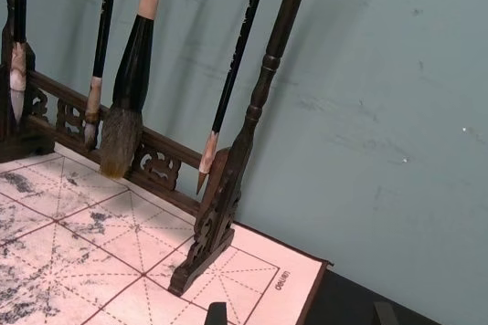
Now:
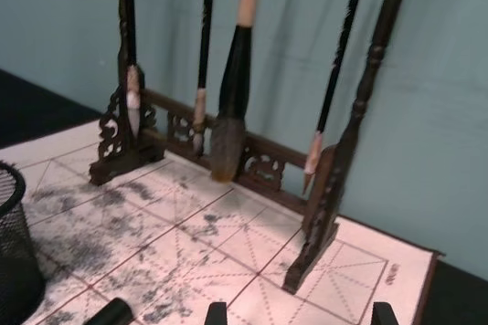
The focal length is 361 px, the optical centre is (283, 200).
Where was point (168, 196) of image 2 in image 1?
[52, 191]
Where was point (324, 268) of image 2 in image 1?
[215, 272]
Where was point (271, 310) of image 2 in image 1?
[152, 311]
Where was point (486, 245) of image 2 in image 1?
[369, 256]
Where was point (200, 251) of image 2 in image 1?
[80, 249]
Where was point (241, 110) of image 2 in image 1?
[138, 103]
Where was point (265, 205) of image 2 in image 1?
[162, 209]
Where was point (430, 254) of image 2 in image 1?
[321, 263]
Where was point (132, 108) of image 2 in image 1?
[16, 89]
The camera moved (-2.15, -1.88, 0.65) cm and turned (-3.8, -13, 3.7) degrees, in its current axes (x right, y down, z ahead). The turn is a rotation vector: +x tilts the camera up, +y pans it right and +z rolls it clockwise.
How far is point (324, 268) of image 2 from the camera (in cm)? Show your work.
In image 1: (215, 272)
Lens distortion: small
Corrected for the turn = (215, 272) rotated by (3.8, 13, -3.7) degrees = (302, 248)
Parallax in x = 302 - 324 = -22 px
Pixels from centre = 302 - 283 = 19 px
Depth = (focal length * move right - pixels from centre * move ahead) / parallax = (361 * (-2.15) - 19 * 0.65) / (-22) = (-776.15 - 12.35) / (-22) = -788.5 / (-22) = 35.8 cm
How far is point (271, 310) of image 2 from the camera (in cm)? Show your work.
In image 1: (152, 311)
Lens distortion: small
Corrected for the turn = (152, 311) rotated by (3.8, 13, -3.7) degrees = (247, 285)
Parallax in y = 285 - 310 = -25 px
Pixels from centre = 285 - 200 = 85 px
Depth = (focal length * move down - pixels from centre * move ahead) / parallax = (361 * (-1.88) - 85 * 0.65) / (-25) = (-678.68 - 55.25) / (-25) = -733.93 / (-25) = 29.4 cm
